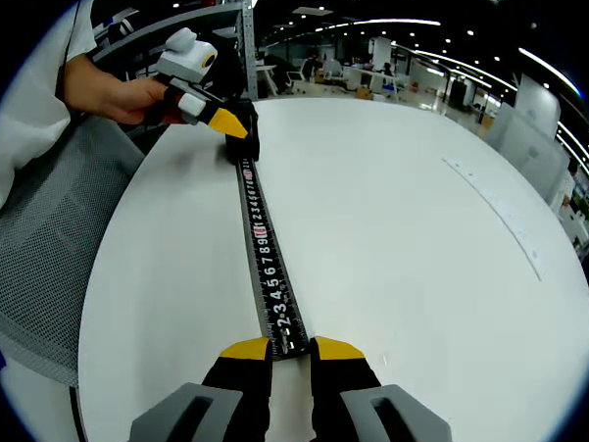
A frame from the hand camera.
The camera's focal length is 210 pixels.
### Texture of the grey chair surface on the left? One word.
Mesh

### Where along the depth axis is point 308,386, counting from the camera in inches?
3.9 inches

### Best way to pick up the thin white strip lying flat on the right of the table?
Slide it to overhang the table edge, then grip it gently by its thickness so it doesn't bend.

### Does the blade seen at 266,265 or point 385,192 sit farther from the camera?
Point 385,192

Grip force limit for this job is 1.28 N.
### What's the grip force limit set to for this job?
1.28 N

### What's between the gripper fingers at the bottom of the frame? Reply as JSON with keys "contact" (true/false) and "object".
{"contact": true, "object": "end of the black measuring tape"}

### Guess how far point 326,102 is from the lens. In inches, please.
22.3 inches

